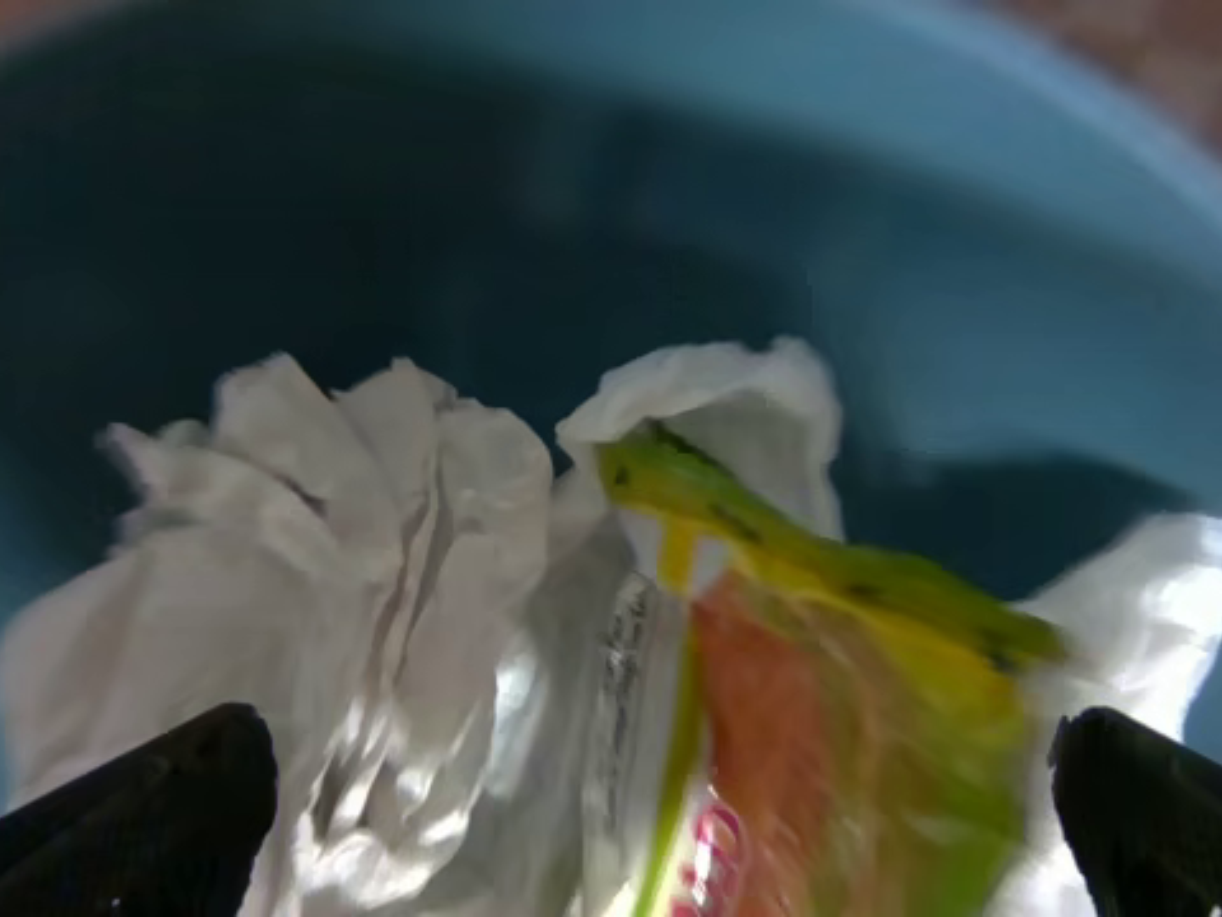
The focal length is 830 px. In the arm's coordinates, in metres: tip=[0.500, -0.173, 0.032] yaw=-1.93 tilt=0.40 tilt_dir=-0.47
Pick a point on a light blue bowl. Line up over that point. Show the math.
Light blue bowl: pixel (507, 189)
Going straight down, the gripper lands at: (654, 747)
Offset right in the image ≈ -0.020 m
Offset up in the image ≈ 0.071 m
Image right, in the arm's axes = (cos(yaw), sin(yaw)) = (cos(-1.93), sin(-1.93)) = (-0.352, -0.936)
Image up, in the arm's axes = (-sin(yaw), cos(yaw)) = (0.936, -0.352)
Move = offset right × image right + offset up × image up = -0.020 × (-0.352, -0.936) + 0.071 × (0.936, -0.352) = (0.073, -0.006) m
Target = tip + move = (0.500, -0.173) + (0.073, -0.006) = (0.573, -0.179) m
Distance to move = √(0.073² + (-0.006)²) = 0.073 m
Lined up before moving (within 0.02 m)? 0.073 ≥ 0.02, so no
